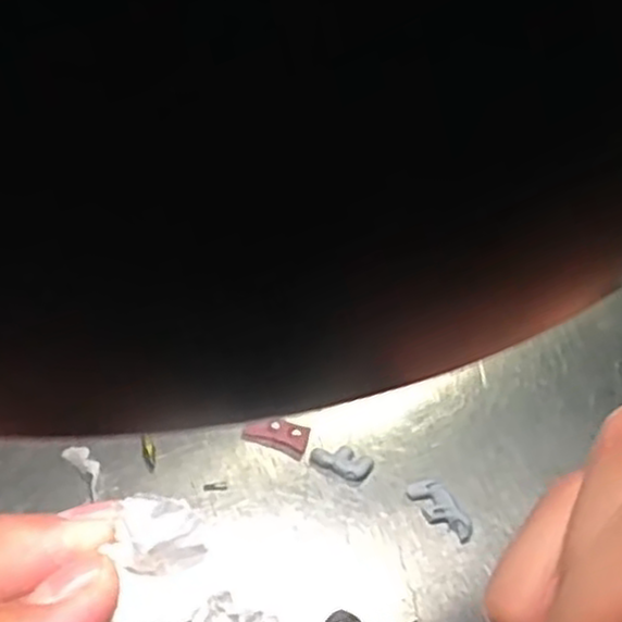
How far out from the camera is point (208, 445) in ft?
1.024

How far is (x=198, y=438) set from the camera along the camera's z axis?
31.3 cm

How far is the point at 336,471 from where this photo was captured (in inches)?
12.08

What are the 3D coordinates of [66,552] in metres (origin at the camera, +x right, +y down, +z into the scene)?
(-0.041, 0.040, 0.130)

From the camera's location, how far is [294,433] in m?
0.313

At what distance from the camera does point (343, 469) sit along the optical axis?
30.7 centimetres

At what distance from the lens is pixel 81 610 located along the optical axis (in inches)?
4.65

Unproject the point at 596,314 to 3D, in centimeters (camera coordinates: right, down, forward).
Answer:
(11.8, 0.3, 35.1)

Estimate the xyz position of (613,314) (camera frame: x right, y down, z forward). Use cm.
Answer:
(12.6, 0.3, 35.3)

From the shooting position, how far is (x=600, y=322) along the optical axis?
0.351 m

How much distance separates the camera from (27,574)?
0.127m

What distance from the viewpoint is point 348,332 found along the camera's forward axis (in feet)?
1.341
